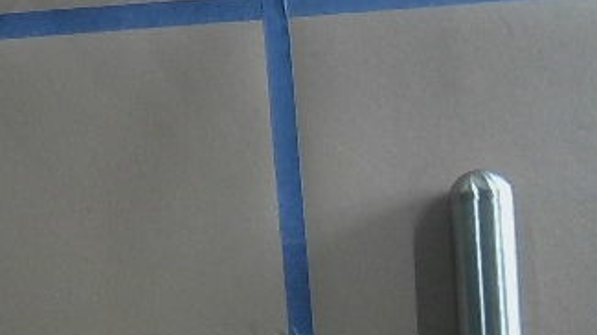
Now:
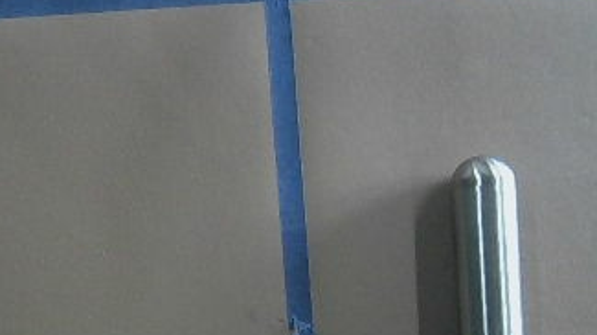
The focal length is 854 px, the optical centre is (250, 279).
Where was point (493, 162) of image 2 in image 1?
[490, 176]
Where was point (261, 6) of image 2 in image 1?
[260, 24]
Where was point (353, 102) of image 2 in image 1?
[352, 117]
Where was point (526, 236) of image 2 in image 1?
[524, 248]
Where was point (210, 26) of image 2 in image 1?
[210, 44]
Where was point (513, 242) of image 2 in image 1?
[511, 254]
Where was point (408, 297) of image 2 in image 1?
[408, 309]
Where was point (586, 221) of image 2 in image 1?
[584, 233]
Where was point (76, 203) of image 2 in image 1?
[79, 219]
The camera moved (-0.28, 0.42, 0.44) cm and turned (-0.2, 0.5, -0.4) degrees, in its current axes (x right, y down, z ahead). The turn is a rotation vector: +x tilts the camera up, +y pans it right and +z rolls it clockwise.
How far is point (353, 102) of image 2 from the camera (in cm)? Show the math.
In image 1: (352, 117)
Lens distortion: small
With the camera's turn undone = (352, 117) rotated by (0.2, -0.5, 0.4) degrees = (346, 115)
Shift in y = 115 - 102 = 13 px
Pixels from centre = 115 - 279 = -164 px
Depth = (focal length * move down - pixels from centre * move ahead) / shift = (854 * 0.42 - (-164) * 0.44) / 13 = (358.68 - (-72.16)) / 13 = 430.84 / 13 = 33.1 cm
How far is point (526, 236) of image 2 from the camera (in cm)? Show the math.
In image 1: (524, 248)
Lens distortion: small
With the camera's turn undone = (524, 248) rotated by (0.2, -0.5, 0.4) degrees = (516, 247)
Shift in y = 247 - 236 = 11 px
Pixels from centre = 247 - 279 = -32 px
Depth = (focal length * move down - pixels from centre * move ahead) / shift = (854 * 0.42 - (-32) * 0.44) / 11 = (358.68 - (-14.08)) / 11 = 372.76 / 11 = 33.9 cm
